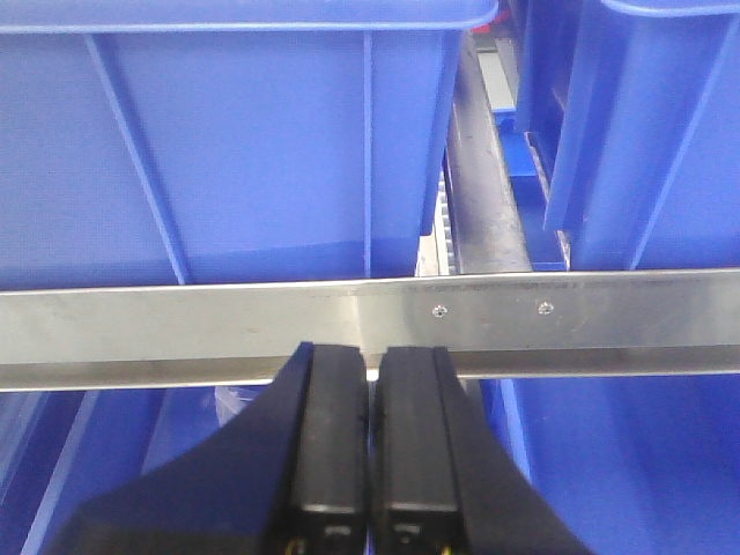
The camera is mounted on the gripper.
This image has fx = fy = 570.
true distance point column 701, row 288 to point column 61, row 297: 330 millimeters.
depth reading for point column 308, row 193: 265 millimeters.
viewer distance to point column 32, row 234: 275 millimeters.
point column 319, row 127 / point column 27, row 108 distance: 115 millimeters.
